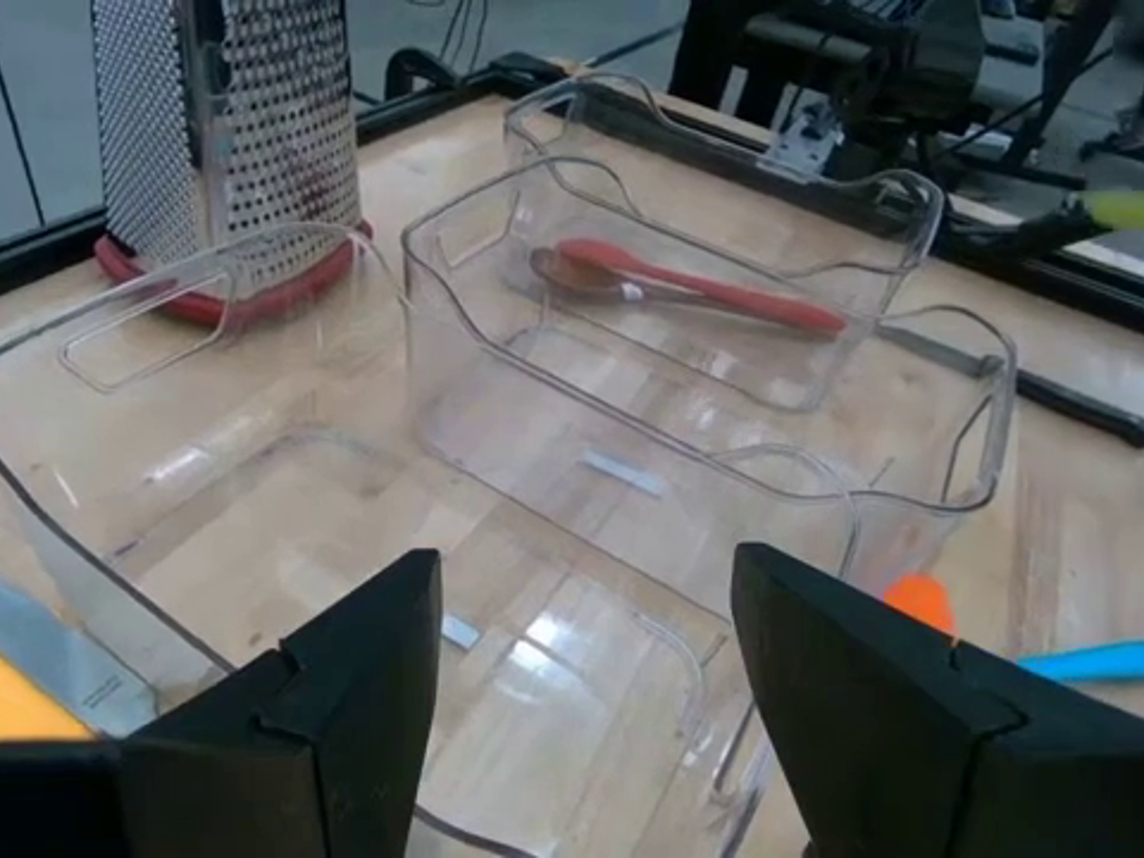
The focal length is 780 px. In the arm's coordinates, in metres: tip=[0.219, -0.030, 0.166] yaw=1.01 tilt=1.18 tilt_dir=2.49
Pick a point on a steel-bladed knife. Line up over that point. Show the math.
Steel-bladed knife: pixel (65, 663)
Going straight down, the gripper lands: below the image
Error right in the image: about -0.135 m
Error up in the image: about 0.081 m
Image right, in the arm's axes = (cos(yaw), sin(yaw)) = (cos(1.01), sin(1.01)) = (0.532, 0.847)
Image up, in the arm's axes = (-sin(yaw), cos(yaw)) = (-0.847, 0.532)
Move = error right * image right + error up * image up = -0.135 * (0.532, 0.847) + 0.081 * (-0.847, 0.532) = (-0.140, -0.071) m
New position = tip + move = (0.219, -0.030) + (-0.140, -0.071) = (0.079, -0.101) m
Distance to move = sqrt((-0.140)^2 + (-0.071)^2) = 0.157 m
Already lined up (within 0.02 m)? 0.157 >= 0.02, so no
